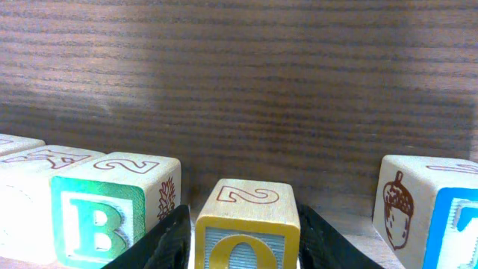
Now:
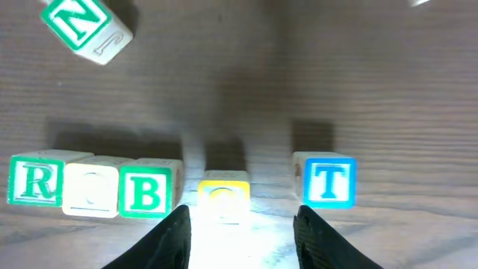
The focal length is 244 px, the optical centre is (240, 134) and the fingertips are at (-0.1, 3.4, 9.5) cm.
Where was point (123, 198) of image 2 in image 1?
[61, 234]
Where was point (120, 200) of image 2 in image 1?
[57, 237]
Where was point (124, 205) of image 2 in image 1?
[63, 246]
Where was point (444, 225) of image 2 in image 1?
out of view
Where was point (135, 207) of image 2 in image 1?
[83, 251]
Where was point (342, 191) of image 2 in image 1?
out of view
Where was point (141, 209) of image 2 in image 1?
[93, 256]
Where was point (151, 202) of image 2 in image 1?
[110, 244]
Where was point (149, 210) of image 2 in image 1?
[107, 258]
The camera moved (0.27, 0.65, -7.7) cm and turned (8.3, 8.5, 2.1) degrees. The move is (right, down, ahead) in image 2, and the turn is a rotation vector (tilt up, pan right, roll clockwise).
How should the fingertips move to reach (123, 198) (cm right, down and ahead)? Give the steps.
Match in image 1: (61, 234)
Lens distortion: small
Without the rotation = (61, 234) rotated by (-8.3, -8.5, -2.1) degrees = (-16, 306)
Shift in x = -16 - 123 = -139 px
Pixels from centre = -16 - 240 = -256 px
Depth = (focal length * move right - pixels from centre * move ahead) / shift = (244 * 0.27 - (-256) * (-7.7)) / (-139) = (65.88 - 1971.2) / (-139) = -1905.32 / (-139) = 13.7 cm
Right of the camera = (x - centre x) * depth / focal length = (123 - 240) * 13.7 / 244 = -6.6 cm
Down from the camera = (y - centre y) * depth / focal length = (198 - 134) * 13.7 / 244 = 3.6 cm
Offset = (right, down, depth) - fingertips = (-6.6, 3.6, 13.7) - (-0.1, 3.4, 9.5) = (-6.5, 0.2, 4.2) cm
Between the fingers? no
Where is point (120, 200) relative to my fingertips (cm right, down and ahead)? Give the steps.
Match in image 1: (57, 237)
Lens distortion: small
Without the rotation = (57, 237) rotated by (-8.3, -8.5, -2.1) degrees = (-22, 310)
Shift in x = -22 - 120 = -142 px
Pixels from centre = -22 - 240 = -262 px
Depth = (focal length * move right - pixels from centre * move ahead) / shift = (244 * 0.27 - (-262) * (-7.7)) / (-142) = (65.88 - 2017.4) / (-142) = -1951.52 / (-142) = 13.7 cm
Right of the camera = (x - centre x) * depth / focal length = (120 - 240) * 13.7 / 244 = -6.7 cm
Down from the camera = (y - centre y) * depth / focal length = (200 - 134) * 13.7 / 244 = 3.7 cm
Offset = (right, down, depth) - fingertips = (-6.7, 3.7, 13.7) - (-0.1, 3.4, 9.5) = (-6.6, 0.3, 4.2) cm
Between the fingers? no
